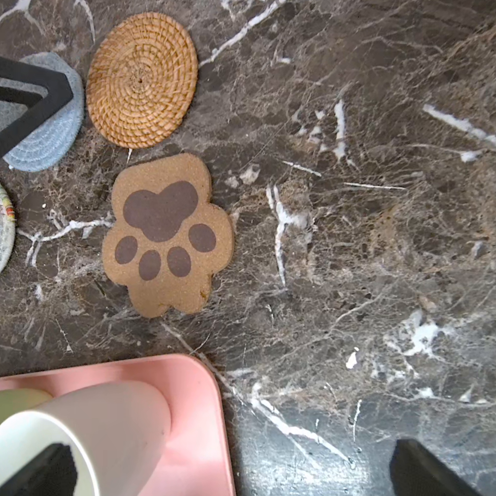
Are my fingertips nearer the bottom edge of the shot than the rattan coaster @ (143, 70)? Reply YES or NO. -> YES
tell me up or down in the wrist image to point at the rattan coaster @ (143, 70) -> Up
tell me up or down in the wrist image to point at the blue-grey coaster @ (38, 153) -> Up
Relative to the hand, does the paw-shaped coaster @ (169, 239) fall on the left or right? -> Left
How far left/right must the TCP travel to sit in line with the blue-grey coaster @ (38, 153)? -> 18.3 cm to the left
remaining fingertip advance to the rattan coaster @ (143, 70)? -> 25.8 cm
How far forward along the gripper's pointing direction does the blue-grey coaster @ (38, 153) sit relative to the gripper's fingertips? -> 25.8 cm
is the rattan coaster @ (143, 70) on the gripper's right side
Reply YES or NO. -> NO
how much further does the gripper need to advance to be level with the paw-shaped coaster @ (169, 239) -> 18.8 cm
